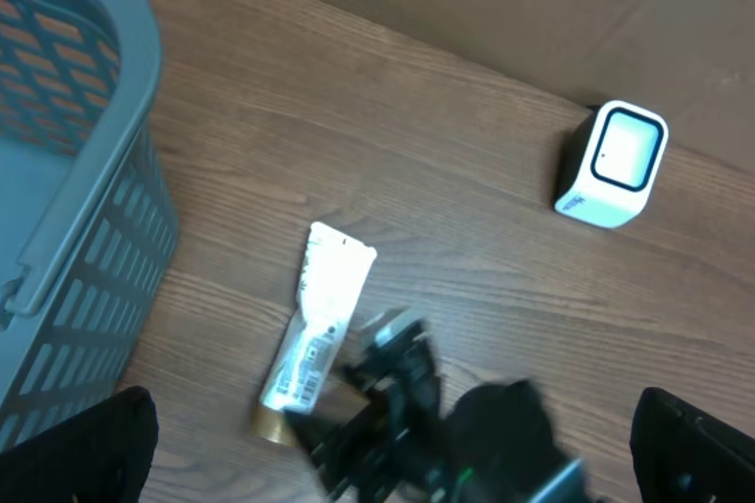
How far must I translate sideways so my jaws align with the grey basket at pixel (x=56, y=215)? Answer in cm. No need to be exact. Close to 14 cm to the left.
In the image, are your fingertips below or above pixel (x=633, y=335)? The fingertips appear below pixel (x=633, y=335) in the image.
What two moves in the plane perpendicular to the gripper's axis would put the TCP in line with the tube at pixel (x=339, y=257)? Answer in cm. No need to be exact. Shift 5 cm to the left and 14 cm down.
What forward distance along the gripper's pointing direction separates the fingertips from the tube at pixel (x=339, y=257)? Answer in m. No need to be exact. 0.35 m in the pointing direction.
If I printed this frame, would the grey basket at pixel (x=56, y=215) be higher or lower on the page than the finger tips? In the frame, the grey basket at pixel (x=56, y=215) appears higher than the finger tips.
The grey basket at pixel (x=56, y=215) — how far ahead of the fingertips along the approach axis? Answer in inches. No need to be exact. About 4 in.
